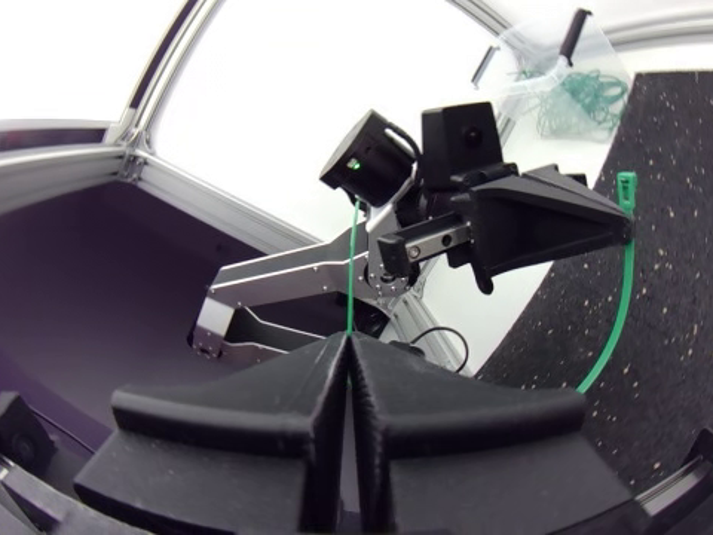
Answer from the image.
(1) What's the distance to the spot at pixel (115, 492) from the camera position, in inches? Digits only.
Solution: 1.0
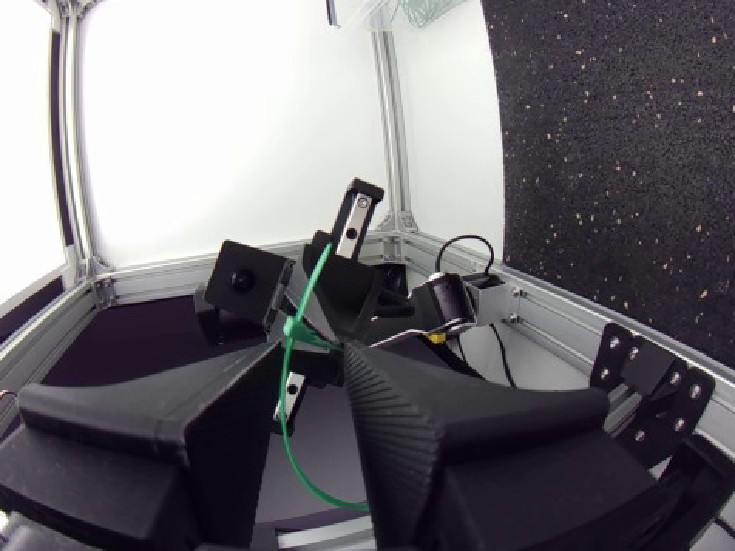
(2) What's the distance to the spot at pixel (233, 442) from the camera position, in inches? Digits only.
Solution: 2.3
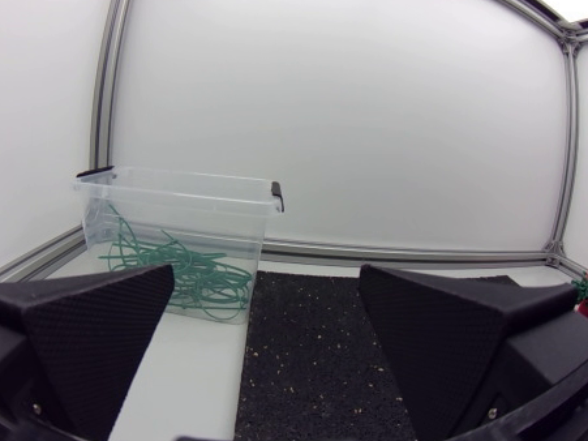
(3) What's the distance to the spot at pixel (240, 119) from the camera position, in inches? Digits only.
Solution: 22.6
